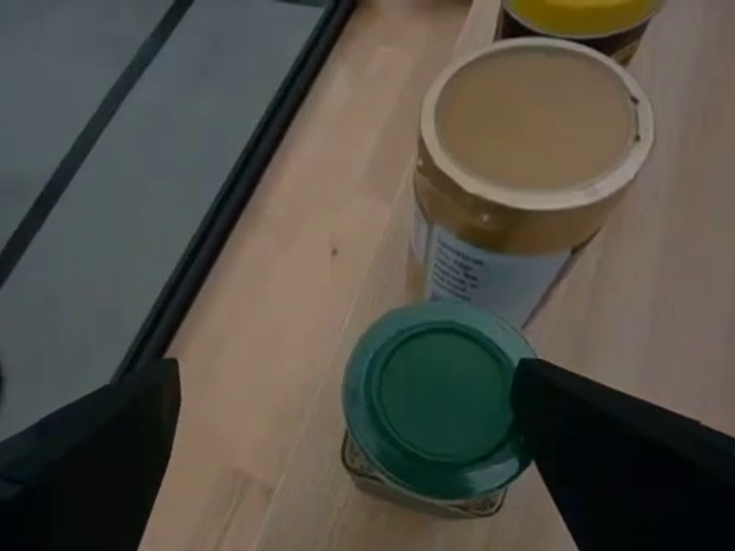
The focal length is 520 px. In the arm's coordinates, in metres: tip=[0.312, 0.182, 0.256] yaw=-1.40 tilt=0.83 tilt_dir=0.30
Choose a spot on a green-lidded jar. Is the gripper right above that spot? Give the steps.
Green-lidded jar: at (439, 399)
Going straight down, the gripper lands at: (355, 394)
Gap right in the image ≈ 0.018 m
Gap up in the image ≈ -0.002 m
Image right, in the arm's axes = (cos(yaw), sin(yaw)) = (cos(-1.40), sin(-1.40)) = (0.170, -0.985)
Image up, in the arm's axes = (-sin(yaw), cos(yaw)) = (0.985, 0.170)
Move = gap right × image right + gap up × image up = 0.018 × (0.170, -0.985) + (-0.002) × (0.985, 0.170) = (0.001, -0.018) m
Target = tip + move = (0.312, 0.182) + (0.001, -0.018) = (0.313, 0.164) m
Distance to move = √(0.001² + (-0.018)²) = 0.018 m
Lined up (within 0.02 m)? 0.018 < 0.02, so yes
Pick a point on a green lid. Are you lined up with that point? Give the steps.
Green lid: at (505, 385)
Going straight down, the gripper lands at: (355, 394)
Gap right in the image ≈ 0.031 m
Gap up in the image ≈ 0.000 m
Image right, in the arm's axes = (cos(yaw), sin(yaw)) = (cos(-1.40), sin(-1.40)) = (0.170, -0.985)
Image up, in the arm's axes = (-sin(yaw), cos(yaw)) = (0.985, 0.170)
Move = gap right × image right + gap up × image up = 0.031 × (0.170, -0.985) + 0.000 × (0.985, 0.170) = (0.005, -0.031) m
Target = tip + move = (0.312, 0.182) + (0.005, -0.031) = (0.317, 0.151) m
Distance to move = √(0.005² + (-0.031)²) = 0.031 m
Lined up (within 0.02 m)? 0.031 ≥ 0.02, so no
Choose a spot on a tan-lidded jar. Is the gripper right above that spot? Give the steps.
Tan-lidded jar: at (534, 152)
Going straight down, the gripper lands at: (355, 394)
Gap right in the image ≈ 0.049 m
Gap up in the image ≈ 0.059 m
Image right, in the arm's axes = (cos(yaw), sin(yaw)) = (cos(-1.40), sin(-1.40)) = (0.170, -0.985)
Image up, in the arm's axes = (-sin(yaw), cos(yaw)) = (0.985, 0.170)
Move = gap right × image right + gap up × image up = 0.049 × (0.170, -0.985) + 0.059 × (0.985, 0.170) = (0.066, -0.038) m
Target = tip + move = (0.312, 0.182) + (0.066, -0.038) = (0.378, 0.144) m
Distance to move = √(0.066² + (-0.038)²) = 0.076 m
Lined up (within 0.02 m)? 0.076 ≥ 0.02, so no
